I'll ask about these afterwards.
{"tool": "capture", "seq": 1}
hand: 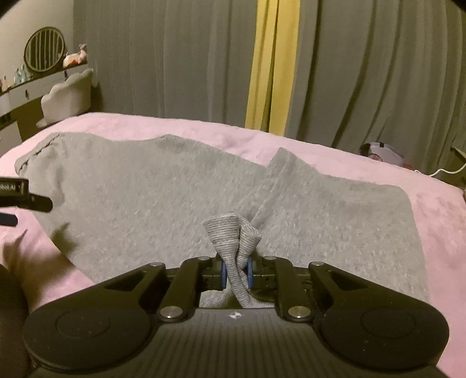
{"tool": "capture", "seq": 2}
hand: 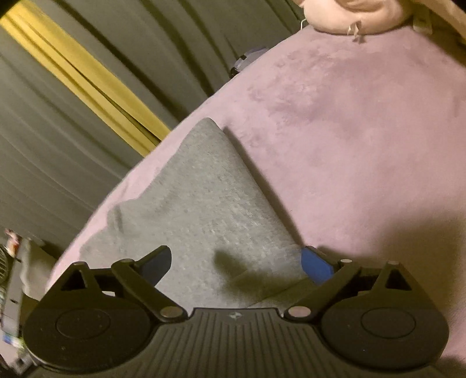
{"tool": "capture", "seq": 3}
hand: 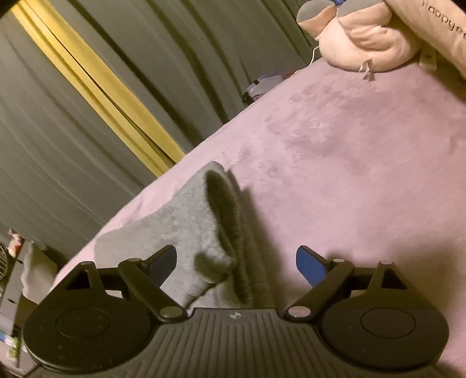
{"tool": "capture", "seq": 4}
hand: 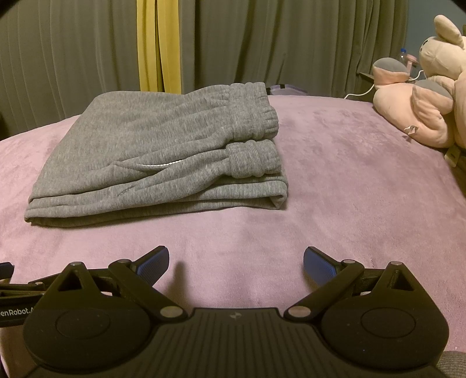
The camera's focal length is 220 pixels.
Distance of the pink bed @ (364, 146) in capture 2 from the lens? 18.3 cm.
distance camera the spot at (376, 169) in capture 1 39.3 cm.
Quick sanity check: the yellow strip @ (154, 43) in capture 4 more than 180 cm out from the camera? No.
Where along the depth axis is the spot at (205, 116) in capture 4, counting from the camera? 22.8 cm.
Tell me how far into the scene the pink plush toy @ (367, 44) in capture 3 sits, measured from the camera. 24.0 cm.
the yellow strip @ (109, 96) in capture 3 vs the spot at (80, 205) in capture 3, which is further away The spot at (80, 205) in capture 3.
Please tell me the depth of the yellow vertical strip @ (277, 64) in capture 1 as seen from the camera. 92.3 cm.
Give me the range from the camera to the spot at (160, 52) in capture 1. 98.8 cm.
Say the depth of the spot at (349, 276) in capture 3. 7.6 cm.
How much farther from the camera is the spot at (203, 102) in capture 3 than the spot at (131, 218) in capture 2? 70.8 cm.
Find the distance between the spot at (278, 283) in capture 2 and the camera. 15.9 cm.
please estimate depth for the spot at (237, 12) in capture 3 78.3 cm.
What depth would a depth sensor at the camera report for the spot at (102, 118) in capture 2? 89.6 cm.
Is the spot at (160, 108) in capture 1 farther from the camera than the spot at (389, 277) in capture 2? Yes.
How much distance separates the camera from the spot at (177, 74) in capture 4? 91.2 cm.
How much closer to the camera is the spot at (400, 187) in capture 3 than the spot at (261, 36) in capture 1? 67.7 cm.
